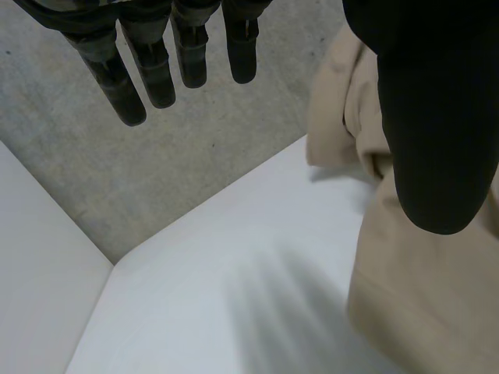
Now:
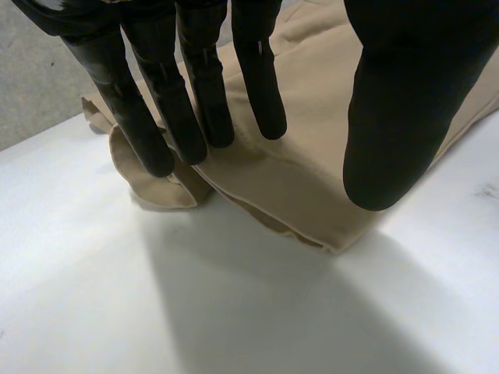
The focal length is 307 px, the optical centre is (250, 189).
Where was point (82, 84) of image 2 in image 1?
[234, 158]
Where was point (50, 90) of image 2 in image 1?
[211, 166]
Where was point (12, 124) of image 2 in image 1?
[185, 197]
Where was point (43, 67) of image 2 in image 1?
[207, 149]
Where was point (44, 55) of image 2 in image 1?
[207, 140]
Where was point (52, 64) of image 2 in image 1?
[214, 145]
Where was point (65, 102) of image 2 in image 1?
[221, 174]
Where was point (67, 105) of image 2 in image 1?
[223, 176]
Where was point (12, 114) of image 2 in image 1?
[185, 189]
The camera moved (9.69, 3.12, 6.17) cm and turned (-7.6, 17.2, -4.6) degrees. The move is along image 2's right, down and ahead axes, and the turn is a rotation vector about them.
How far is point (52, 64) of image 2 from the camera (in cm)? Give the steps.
Match in image 1: (214, 145)
Lens distortion: small
With the camera's turn undone = (214, 145) rotated by (7.6, -17.2, 4.6) degrees = (117, 89)
Shift in x = 117 - 52 = 65 px
Pixels from centre = 117 - 250 = -133 px
Depth = (focal length * move right - pixels from centre * move ahead) / shift = (307 * 9.69 - (-133) * 6.17) / 65 = (2974.83 - (-820.61)) / 65 = 3795.44 / 65 = 58.4 cm
